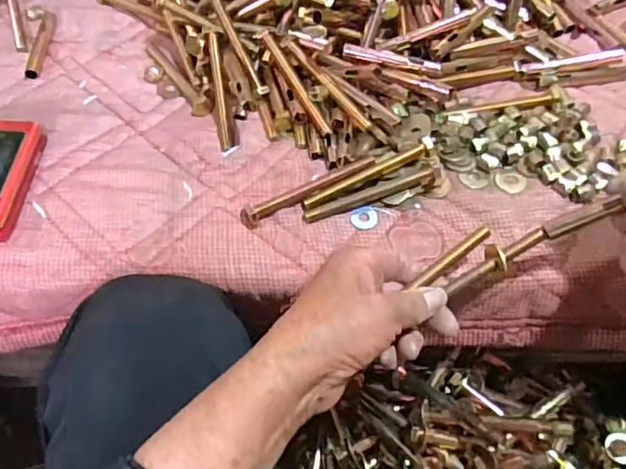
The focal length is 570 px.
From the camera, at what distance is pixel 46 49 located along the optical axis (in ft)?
1.733

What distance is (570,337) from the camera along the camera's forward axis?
1.423 feet

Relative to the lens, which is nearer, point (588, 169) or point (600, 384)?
point (588, 169)

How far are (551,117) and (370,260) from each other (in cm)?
22.9

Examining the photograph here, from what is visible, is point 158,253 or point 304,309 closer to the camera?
point 304,309

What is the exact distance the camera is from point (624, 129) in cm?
47.1

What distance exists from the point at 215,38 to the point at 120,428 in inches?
12.60

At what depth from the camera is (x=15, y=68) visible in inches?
20.45

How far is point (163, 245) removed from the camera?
0.405 metres

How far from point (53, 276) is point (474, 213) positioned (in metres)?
0.308

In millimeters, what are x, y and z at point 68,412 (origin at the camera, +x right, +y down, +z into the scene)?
(-141, 103, 328)

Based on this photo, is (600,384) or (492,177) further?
(600,384)

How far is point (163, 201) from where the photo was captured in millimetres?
425

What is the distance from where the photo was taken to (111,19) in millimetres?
557

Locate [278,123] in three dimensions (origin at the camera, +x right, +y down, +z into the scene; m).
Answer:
(-0.029, -0.092, 0.470)

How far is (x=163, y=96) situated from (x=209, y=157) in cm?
8.8

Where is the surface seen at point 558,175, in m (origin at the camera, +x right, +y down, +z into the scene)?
(0.189, -0.045, 0.435)

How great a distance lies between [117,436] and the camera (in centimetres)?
29.1

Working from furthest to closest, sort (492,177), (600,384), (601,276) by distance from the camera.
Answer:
(600,384)
(492,177)
(601,276)

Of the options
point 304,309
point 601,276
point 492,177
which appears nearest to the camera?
point 304,309

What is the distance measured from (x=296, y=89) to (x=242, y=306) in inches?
7.07

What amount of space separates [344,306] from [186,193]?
0.179 metres

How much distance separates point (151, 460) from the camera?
0.886 ft
